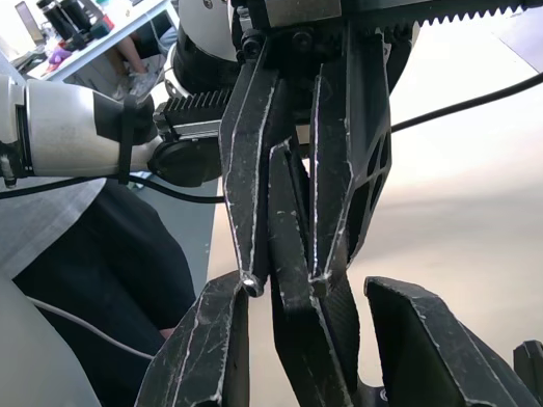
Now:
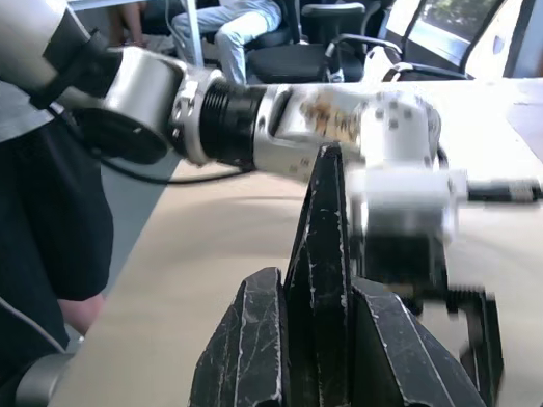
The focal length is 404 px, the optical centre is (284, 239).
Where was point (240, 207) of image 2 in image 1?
hidden
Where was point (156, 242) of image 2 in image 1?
hidden
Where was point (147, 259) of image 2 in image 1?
hidden
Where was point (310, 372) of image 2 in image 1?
on the gripper
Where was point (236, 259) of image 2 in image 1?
hidden
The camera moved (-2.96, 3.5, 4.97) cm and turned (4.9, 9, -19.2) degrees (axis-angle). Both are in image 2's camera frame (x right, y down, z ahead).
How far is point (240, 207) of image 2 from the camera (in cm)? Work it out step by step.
Same point in image 1: hidden, so can't triangulate
Estimated depth: about 35.9 cm
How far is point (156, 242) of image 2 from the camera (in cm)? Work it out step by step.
Same point in image 1: hidden, so can't triangulate
Estimated depth: about 32.9 cm
